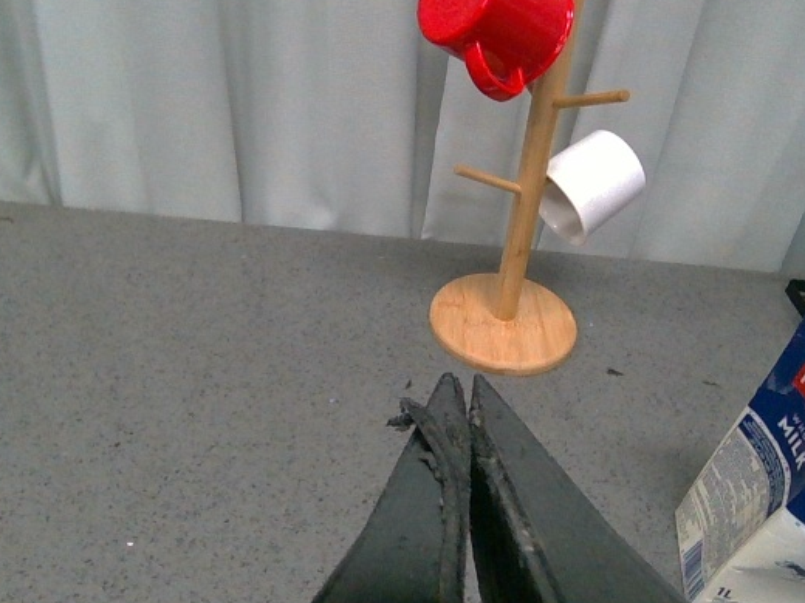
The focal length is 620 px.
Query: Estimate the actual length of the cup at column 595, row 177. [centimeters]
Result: I make the cup at column 595, row 177 about 9.3 cm.
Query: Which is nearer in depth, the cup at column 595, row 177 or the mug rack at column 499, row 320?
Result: The cup, I think.
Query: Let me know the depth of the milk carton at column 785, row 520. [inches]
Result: The camera is 11.3 in from the milk carton at column 785, row 520.
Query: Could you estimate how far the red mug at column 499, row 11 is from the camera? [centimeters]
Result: Roughly 35.0 cm from the viewpoint.
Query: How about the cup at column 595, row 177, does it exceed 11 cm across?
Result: no
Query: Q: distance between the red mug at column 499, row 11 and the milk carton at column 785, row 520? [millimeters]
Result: About 301 mm, straight-line.
